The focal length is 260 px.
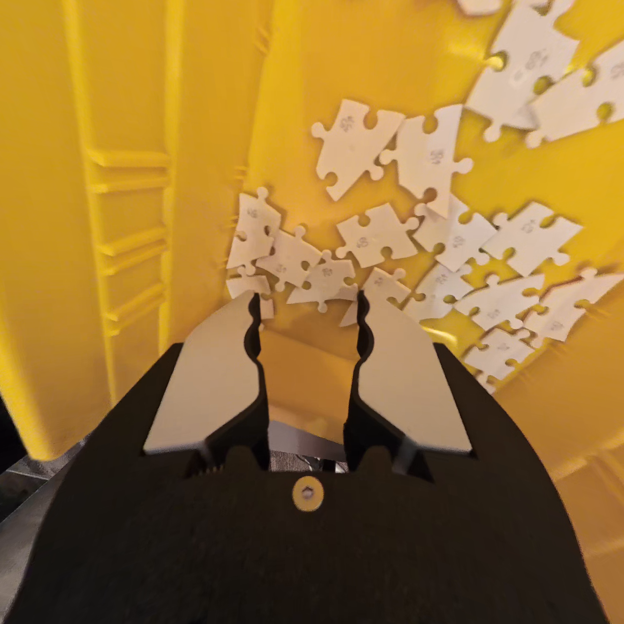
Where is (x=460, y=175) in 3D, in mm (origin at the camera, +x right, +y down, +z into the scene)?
(63, -58, 111)

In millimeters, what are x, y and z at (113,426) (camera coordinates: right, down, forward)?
(-49, 28, 65)

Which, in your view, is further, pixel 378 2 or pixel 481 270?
pixel 481 270

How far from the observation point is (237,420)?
0.217 feet

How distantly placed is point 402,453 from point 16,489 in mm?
3714

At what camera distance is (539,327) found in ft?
0.448

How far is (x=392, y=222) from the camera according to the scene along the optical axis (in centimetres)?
12.3

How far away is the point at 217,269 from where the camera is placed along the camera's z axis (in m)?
0.141

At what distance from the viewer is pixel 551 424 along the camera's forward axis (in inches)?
5.18

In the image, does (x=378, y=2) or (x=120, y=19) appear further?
(x=378, y=2)

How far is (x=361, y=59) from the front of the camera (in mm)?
98

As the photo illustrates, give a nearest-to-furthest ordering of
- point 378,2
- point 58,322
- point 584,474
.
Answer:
point 58,322, point 378,2, point 584,474

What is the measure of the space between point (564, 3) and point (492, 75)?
0.023 m

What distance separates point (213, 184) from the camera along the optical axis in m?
0.106

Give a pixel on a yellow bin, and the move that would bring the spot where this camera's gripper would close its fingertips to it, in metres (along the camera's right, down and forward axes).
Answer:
(216, 101), offset (-0.031, -0.062, -0.054)

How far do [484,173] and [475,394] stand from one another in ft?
0.302

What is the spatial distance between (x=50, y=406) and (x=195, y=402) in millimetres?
46

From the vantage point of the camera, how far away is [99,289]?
7.6 cm
